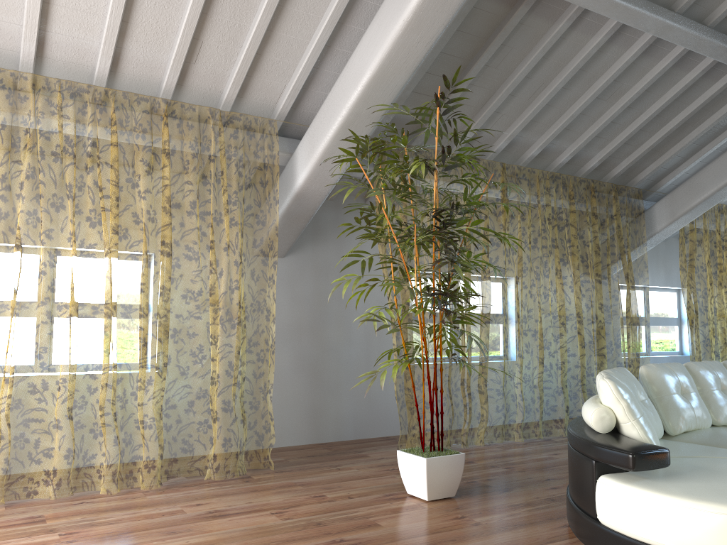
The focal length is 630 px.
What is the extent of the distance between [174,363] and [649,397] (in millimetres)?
8194

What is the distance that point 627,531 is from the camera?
2551 millimetres

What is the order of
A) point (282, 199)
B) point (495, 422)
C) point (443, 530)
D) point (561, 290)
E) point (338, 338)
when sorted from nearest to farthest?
point (443, 530), point (282, 199), point (338, 338), point (495, 422), point (561, 290)

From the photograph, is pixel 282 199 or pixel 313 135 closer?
pixel 313 135

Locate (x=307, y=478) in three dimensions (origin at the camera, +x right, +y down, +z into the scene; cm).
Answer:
(-38, 140, 428)

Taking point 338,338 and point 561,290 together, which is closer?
point 338,338

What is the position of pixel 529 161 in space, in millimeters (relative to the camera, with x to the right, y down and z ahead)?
(1604, -1075, 6092)

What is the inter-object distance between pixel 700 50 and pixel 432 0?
2660 millimetres

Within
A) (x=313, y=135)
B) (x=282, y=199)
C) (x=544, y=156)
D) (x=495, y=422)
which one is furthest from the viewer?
(x=495, y=422)

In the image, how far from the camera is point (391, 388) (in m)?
6.08

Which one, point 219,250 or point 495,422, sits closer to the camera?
point 495,422

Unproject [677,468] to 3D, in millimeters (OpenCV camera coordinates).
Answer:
(1422, 885, 2849)

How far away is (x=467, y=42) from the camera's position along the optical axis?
465 centimetres

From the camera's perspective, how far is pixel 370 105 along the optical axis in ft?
13.7

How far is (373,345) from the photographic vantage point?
19.7 feet

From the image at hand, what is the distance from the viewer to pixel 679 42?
15.8 ft

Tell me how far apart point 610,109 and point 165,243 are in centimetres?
1356

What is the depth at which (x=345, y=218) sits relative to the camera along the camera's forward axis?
5.96 meters

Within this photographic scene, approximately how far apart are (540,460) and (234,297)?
253 inches

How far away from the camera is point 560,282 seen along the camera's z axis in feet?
46.8

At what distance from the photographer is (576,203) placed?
1048 cm

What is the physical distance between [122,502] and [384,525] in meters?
1.57

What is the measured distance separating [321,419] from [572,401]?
599 cm
